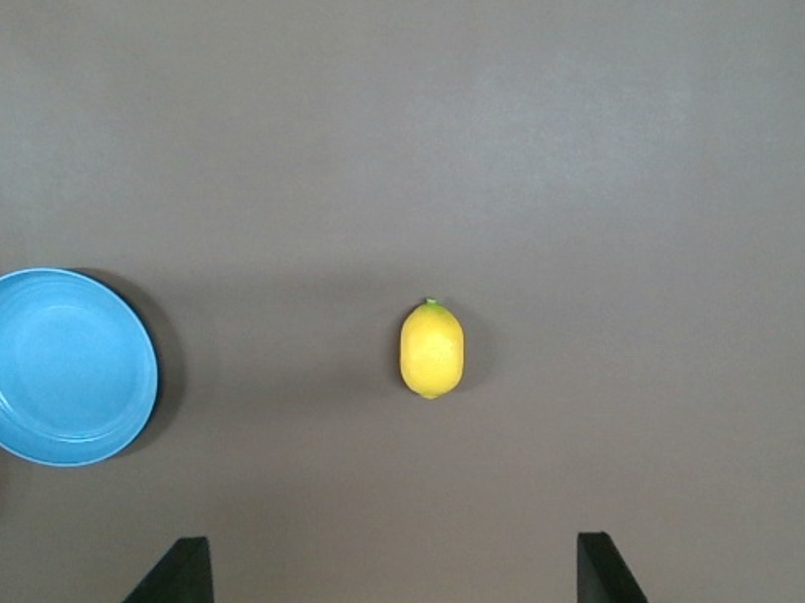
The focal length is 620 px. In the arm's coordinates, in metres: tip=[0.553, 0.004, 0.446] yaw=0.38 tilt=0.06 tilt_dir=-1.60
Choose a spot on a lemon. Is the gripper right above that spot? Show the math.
Lemon: pixel (430, 331)
Going straight down, the gripper lands at: (432, 302)
Error right in the image ≈ -0.001 m
Error up in the image ≈ -0.021 m
Image right, in the arm's axes = (cos(yaw), sin(yaw)) = (cos(0.38), sin(0.38)) = (0.929, 0.371)
Image up, in the arm's axes = (-sin(yaw), cos(yaw)) = (-0.371, 0.929)
Move = error right · image right + error up · image up = -0.001 · (0.929, 0.371) + (-0.021) · (-0.371, 0.929) = (0.007, -0.020) m
Target = tip + move = (0.553, 0.004) + (0.007, -0.020) = (0.560, -0.016) m
Distance to move = √(0.007² + (-0.020)²) = 0.021 m
Lined up (within 0.02 m)? 0.021 ≥ 0.02, so no
